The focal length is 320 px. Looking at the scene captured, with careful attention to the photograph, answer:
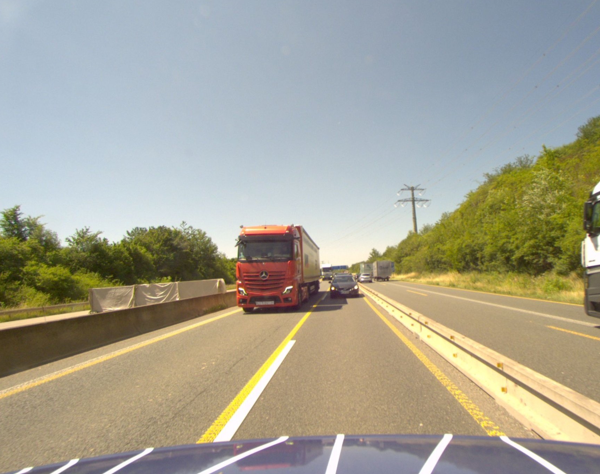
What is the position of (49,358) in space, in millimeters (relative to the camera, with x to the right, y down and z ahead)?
(-5014, 2510, 6930)

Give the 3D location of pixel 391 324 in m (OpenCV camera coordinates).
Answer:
(2.88, 2.73, 9.43)

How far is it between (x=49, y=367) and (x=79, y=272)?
40.5 metres

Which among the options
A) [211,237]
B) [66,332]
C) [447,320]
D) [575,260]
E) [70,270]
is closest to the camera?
[66,332]

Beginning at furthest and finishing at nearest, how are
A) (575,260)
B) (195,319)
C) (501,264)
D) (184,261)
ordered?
(184,261) > (501,264) > (575,260) > (195,319)

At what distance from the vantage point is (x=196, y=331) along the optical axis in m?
10.2

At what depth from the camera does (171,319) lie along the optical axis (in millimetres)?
11641

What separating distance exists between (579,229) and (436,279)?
22498mm

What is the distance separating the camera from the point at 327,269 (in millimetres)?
75558

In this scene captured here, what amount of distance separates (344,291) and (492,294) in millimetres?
9119

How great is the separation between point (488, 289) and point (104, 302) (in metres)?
29.1

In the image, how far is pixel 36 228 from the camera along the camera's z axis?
1545 inches

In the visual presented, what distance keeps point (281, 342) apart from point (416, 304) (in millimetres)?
9034

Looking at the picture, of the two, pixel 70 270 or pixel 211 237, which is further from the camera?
pixel 211 237

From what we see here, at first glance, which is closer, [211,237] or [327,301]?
[327,301]

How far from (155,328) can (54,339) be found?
3441mm

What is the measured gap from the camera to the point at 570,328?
7.23m

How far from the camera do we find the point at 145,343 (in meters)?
8.82

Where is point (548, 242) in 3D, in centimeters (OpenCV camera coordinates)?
(1538, 30, 1794)

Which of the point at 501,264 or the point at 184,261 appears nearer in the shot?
the point at 501,264

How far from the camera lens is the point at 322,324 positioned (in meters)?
10.1

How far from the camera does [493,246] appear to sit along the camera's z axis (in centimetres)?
2477

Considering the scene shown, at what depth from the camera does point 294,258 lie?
43.9 ft
